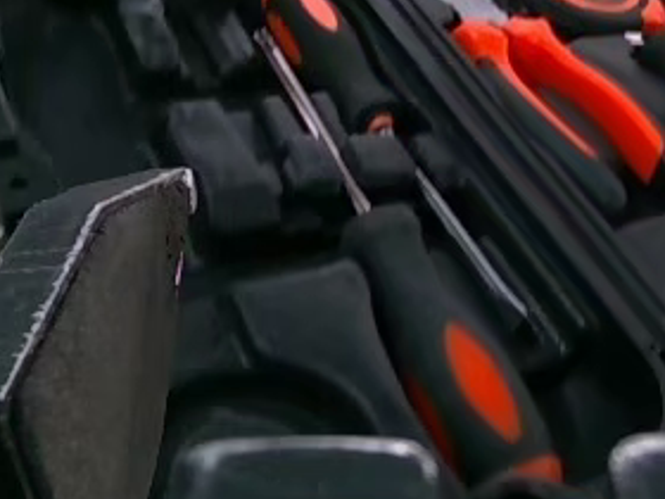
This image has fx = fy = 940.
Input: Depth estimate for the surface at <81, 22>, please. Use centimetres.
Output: Approximately 32.2 centimetres.
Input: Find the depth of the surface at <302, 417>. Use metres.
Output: Approximately 0.217 metres.
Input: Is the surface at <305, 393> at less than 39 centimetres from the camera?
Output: Yep.
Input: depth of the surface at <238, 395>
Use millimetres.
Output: Approximately 219 millimetres.
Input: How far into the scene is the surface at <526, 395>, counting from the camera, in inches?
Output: Approximately 8.7 inches.
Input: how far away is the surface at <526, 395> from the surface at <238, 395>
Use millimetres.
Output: Approximately 67 millimetres.
